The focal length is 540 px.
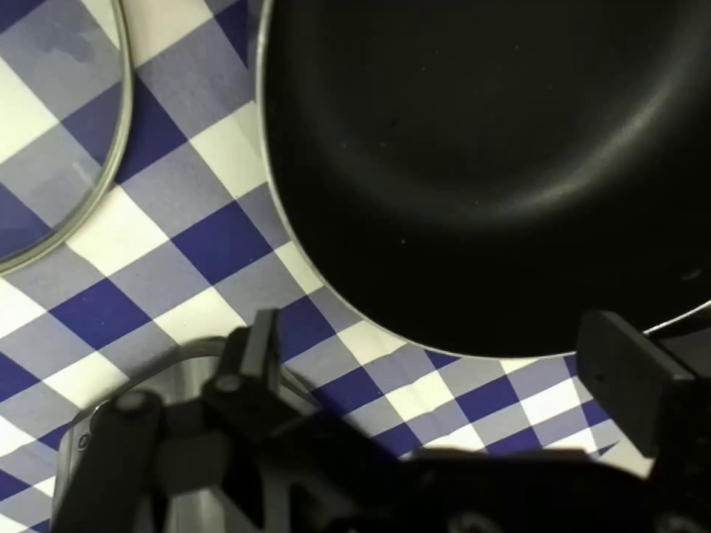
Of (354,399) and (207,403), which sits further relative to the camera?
(354,399)

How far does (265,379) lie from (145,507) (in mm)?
44

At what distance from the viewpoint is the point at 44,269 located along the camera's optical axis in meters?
0.301

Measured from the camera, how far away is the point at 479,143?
1.020ft

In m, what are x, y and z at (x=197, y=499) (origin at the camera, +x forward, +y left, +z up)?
(0.257, 0.076, -0.112)

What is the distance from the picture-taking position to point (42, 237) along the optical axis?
0.286m

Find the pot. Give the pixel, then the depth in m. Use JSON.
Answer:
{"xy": [501, 171], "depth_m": 0.324}

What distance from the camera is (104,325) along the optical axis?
33.2 centimetres

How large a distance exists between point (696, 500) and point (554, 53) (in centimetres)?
25.9

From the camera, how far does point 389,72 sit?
0.908 ft

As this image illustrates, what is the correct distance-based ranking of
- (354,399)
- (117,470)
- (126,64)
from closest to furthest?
(117,470), (126,64), (354,399)

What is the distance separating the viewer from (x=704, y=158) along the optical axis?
0.966ft

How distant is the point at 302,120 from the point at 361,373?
0.693 feet

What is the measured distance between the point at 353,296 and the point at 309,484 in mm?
149

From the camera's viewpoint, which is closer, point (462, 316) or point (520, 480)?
point (520, 480)

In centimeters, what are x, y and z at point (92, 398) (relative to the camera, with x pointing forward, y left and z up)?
(36.7, 18.2, -9.2)

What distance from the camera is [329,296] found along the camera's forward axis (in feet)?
1.178

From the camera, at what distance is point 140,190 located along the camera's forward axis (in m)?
0.287
